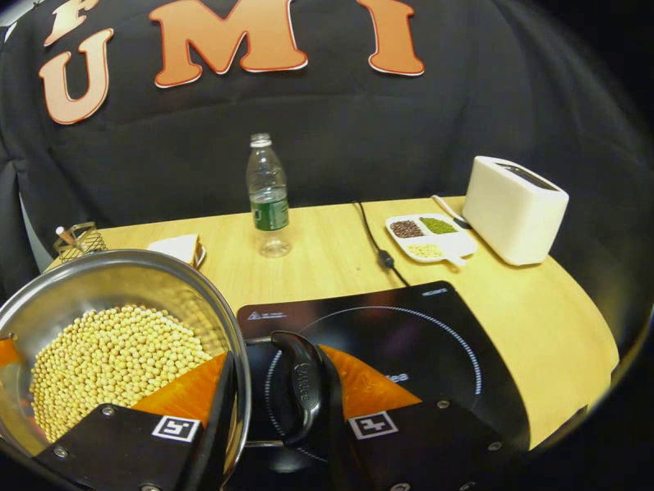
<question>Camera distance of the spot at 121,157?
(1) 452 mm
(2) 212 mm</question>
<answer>(1)</answer>
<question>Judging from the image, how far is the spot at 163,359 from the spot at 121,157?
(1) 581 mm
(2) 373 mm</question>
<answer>(1)</answer>
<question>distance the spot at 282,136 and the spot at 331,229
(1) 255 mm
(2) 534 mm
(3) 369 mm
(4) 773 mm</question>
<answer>(1)</answer>
